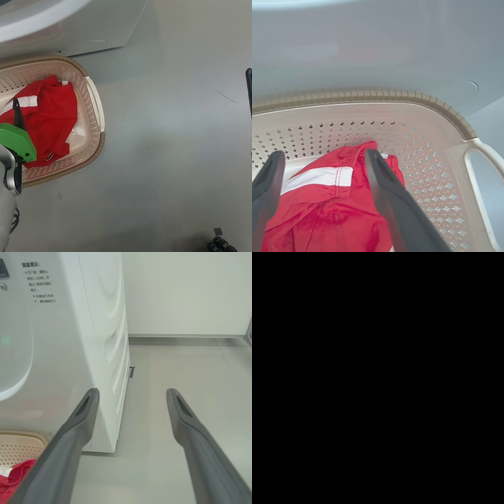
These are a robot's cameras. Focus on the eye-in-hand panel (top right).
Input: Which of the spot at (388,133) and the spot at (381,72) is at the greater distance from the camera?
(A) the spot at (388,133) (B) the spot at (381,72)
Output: A
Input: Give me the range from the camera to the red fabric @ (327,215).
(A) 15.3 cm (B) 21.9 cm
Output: B
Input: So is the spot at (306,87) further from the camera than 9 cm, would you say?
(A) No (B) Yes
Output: B
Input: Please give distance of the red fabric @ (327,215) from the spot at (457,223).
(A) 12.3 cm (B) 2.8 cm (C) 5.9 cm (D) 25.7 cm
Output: A
